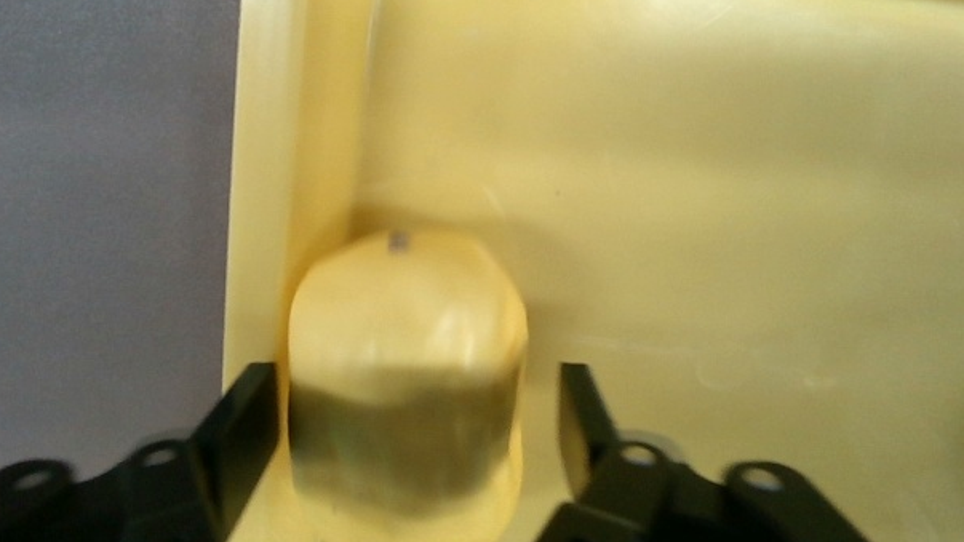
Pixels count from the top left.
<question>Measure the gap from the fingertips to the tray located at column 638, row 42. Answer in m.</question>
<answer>0.115 m</answer>
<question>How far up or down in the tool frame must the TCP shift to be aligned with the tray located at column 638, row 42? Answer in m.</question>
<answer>0.099 m up</answer>
